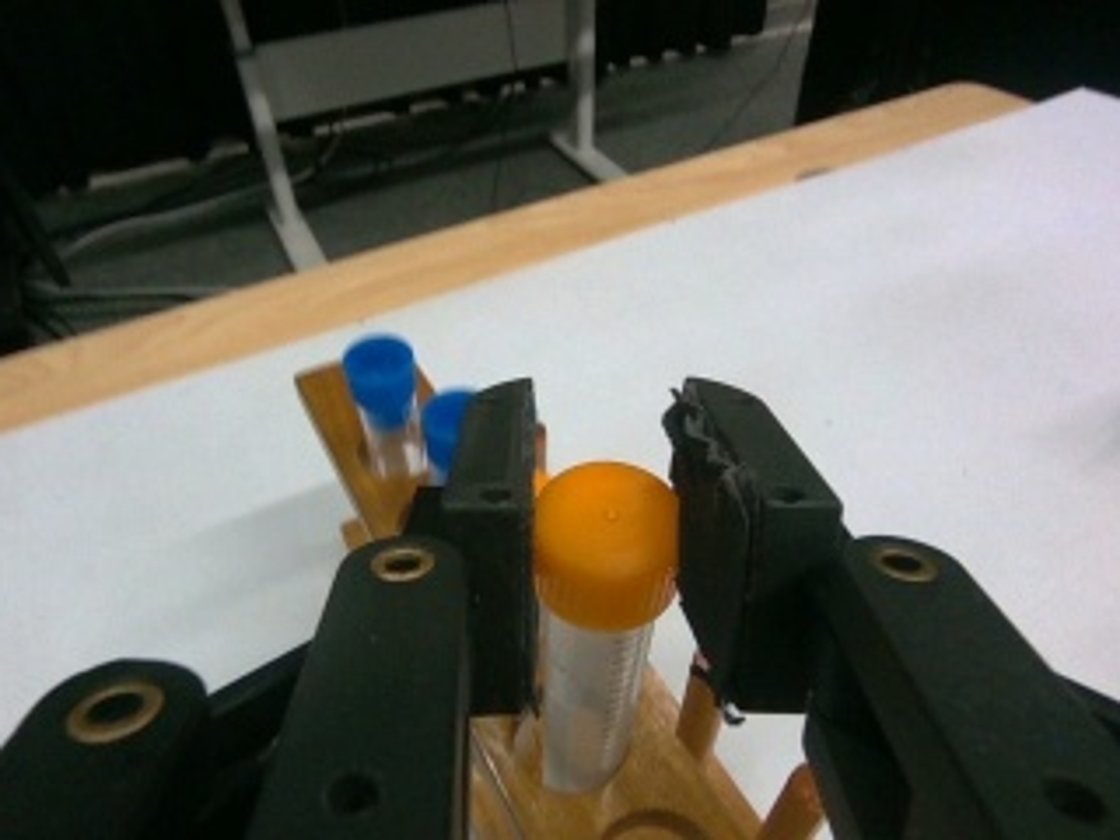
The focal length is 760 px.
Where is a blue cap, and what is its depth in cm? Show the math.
Position in the image: (379, 358)
Endpoints: (379, 337), (379, 425)
Apparent size = 425 - 337 = 88 px
Physical size ≈ 2.1 cm
Distance = focal length × physical size / apparent size = 760 × 2.1 / 88 = 18.1 cm
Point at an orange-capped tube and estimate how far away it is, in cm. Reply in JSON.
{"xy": [603, 505], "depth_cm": 9.0}
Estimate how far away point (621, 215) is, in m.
0.51
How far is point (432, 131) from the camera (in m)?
2.11
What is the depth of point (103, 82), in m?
1.79
